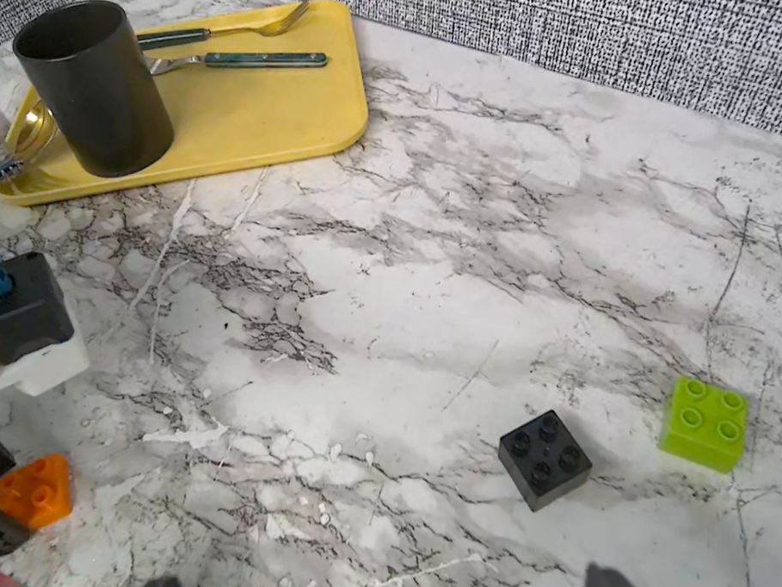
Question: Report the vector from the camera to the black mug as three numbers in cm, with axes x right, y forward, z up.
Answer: [-20.4, 39.7, 14.7]

